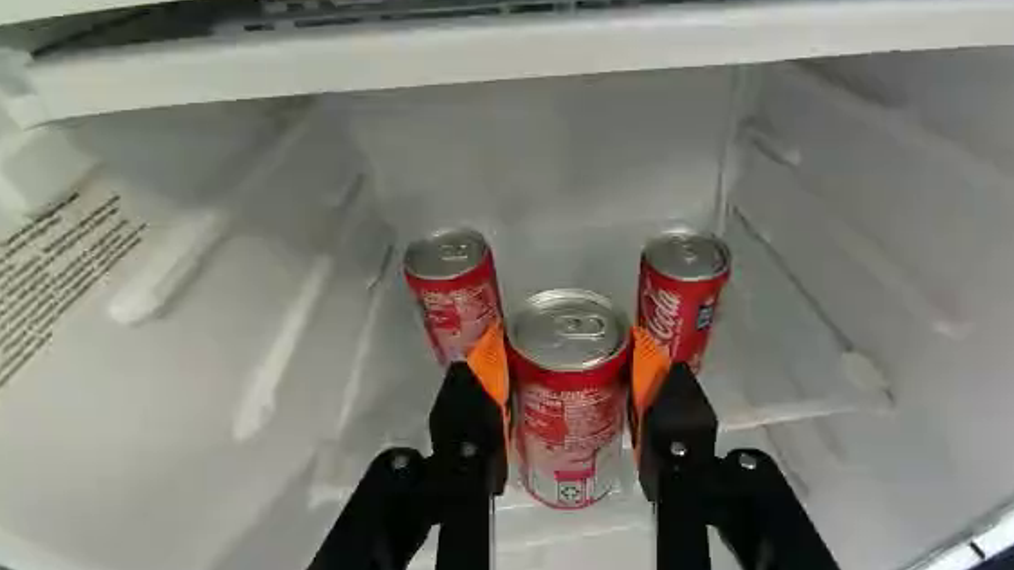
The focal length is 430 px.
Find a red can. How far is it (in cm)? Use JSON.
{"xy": [684, 271], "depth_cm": 26.2}
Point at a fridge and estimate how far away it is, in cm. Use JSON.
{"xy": [275, 58], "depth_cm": 12.6}
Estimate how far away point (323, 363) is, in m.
0.294
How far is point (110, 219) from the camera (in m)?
0.157
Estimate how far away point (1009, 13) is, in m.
0.146
